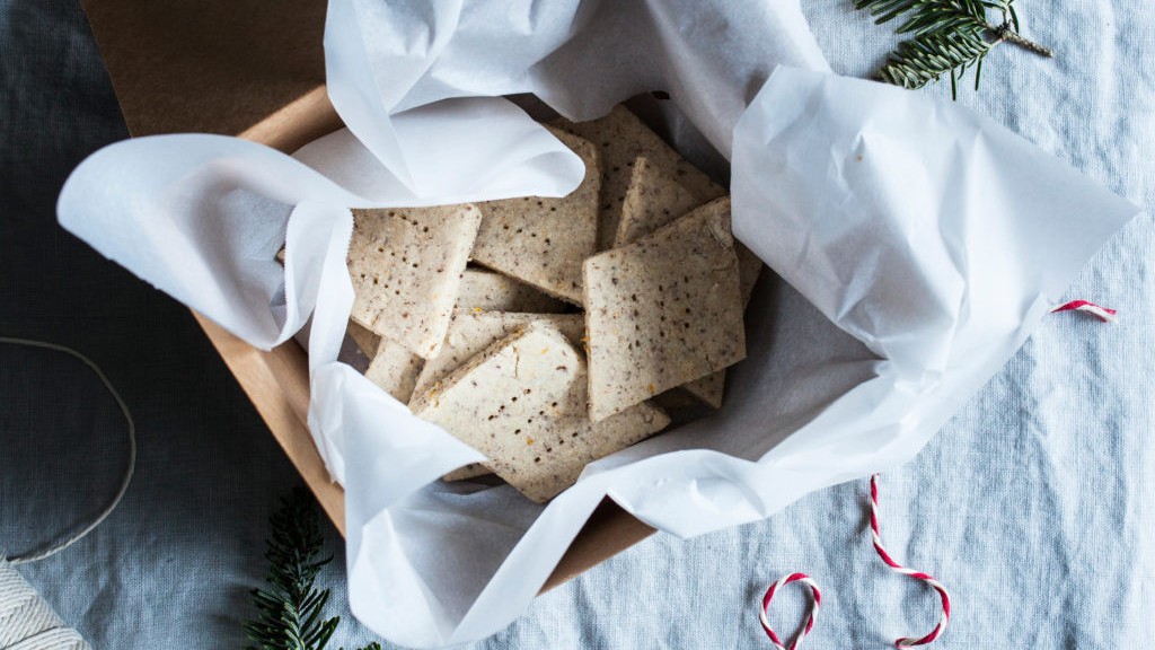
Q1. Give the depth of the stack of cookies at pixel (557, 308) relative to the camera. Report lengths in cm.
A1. 50.9 centimetres

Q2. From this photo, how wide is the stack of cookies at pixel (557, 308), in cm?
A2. 13.5 centimetres

